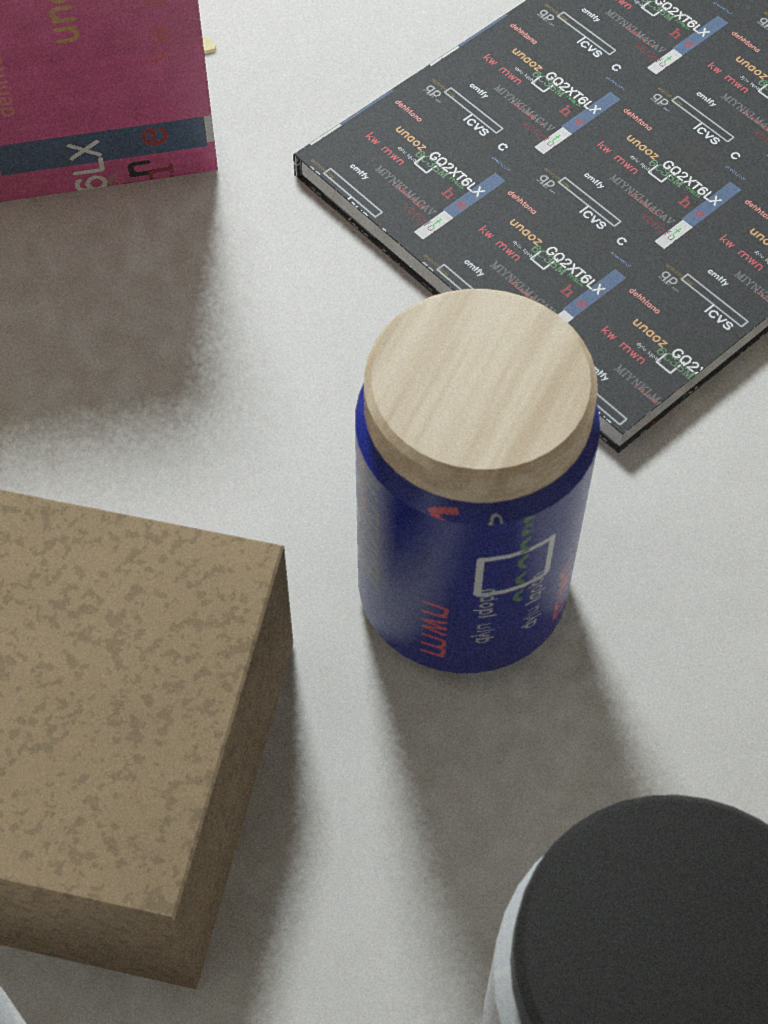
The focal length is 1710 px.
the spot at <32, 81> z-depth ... 0.584 m
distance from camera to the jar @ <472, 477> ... 0.435 m
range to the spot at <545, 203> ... 0.615 m
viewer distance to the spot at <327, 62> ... 0.669 m
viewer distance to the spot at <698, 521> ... 0.561 m
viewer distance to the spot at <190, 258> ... 0.618 m
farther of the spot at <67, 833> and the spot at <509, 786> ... the spot at <509, 786>
